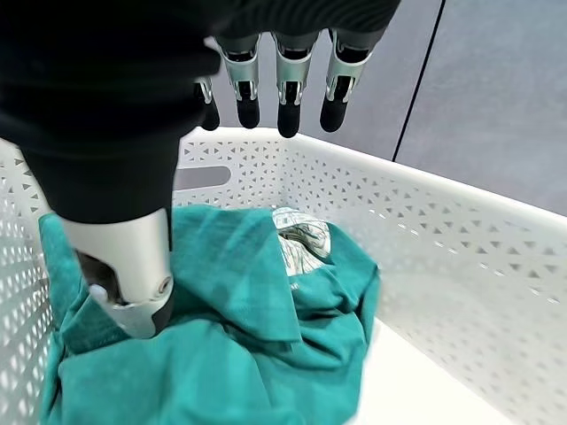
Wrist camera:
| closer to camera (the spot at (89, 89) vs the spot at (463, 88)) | The spot at (89, 89). |
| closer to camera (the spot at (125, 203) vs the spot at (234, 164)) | The spot at (125, 203). |
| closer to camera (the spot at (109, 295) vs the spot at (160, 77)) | The spot at (160, 77). |
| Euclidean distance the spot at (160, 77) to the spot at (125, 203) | 23mm. |
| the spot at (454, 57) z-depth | 384mm. |
